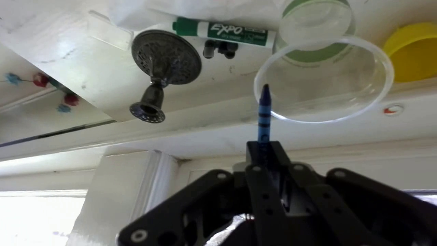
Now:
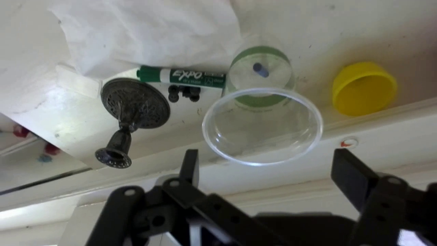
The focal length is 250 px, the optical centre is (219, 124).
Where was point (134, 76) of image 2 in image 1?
[169, 29]
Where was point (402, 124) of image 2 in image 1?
out of view
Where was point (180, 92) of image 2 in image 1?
[216, 48]
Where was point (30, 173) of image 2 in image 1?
[50, 122]
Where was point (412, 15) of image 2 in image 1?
out of view
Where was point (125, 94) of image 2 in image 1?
[157, 47]
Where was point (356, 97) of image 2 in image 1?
[407, 62]
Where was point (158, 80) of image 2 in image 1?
[195, 34]
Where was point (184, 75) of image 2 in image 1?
[223, 29]
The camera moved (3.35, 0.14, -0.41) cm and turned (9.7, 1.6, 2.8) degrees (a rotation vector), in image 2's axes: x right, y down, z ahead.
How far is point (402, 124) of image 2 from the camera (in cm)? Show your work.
In image 1: out of view, so can't triangulate
Depth by eye: about 24.2 cm
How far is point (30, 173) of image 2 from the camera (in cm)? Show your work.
In image 1: (50, 122)
Lens distortion: small
Corrected for the turn = (50, 122) rotated by (-9.7, -1.6, -2.8) degrees = (38, 174)
Shift in x = 38 - 30 = 8 px, too small to triangulate
Depth by eye: about 104.8 cm
